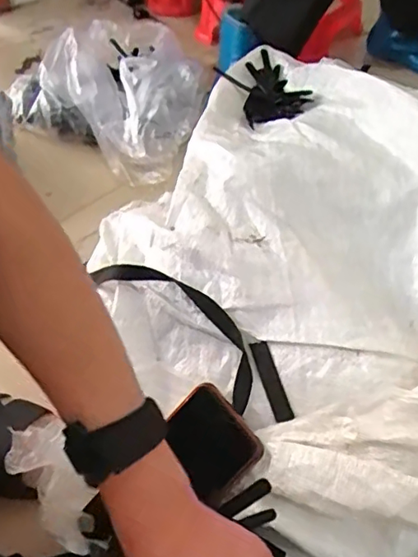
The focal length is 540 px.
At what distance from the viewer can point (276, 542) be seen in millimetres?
368

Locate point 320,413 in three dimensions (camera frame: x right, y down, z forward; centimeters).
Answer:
(8.0, 9.6, 37.4)

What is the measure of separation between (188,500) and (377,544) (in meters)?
0.136

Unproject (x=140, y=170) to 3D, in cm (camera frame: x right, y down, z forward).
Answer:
(-10.4, -16.3, 83.5)

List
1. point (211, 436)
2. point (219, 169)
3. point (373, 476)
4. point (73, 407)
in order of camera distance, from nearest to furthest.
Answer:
point (73, 407) < point (373, 476) < point (211, 436) < point (219, 169)

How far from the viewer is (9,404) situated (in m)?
0.504

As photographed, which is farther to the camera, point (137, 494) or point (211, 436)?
point (211, 436)

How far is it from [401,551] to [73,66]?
81.4cm

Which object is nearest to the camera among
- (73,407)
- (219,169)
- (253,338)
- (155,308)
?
(73,407)

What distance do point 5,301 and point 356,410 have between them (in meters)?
0.229

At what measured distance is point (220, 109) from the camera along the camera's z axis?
0.694 meters

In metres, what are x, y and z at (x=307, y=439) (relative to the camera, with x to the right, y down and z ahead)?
(0.070, 0.115, 0.373)

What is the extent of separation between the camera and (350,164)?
53.0 centimetres

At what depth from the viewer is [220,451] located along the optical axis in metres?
0.380

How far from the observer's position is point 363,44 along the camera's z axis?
1264mm

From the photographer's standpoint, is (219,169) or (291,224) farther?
(219,169)

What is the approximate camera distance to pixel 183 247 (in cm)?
48.3

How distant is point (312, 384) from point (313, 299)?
0.075m

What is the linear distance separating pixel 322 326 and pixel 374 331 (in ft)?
0.145

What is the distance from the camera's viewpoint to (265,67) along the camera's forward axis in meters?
0.763

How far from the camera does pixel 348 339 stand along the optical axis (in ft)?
1.340

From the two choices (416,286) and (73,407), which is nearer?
(73,407)

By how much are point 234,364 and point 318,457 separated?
0.370ft
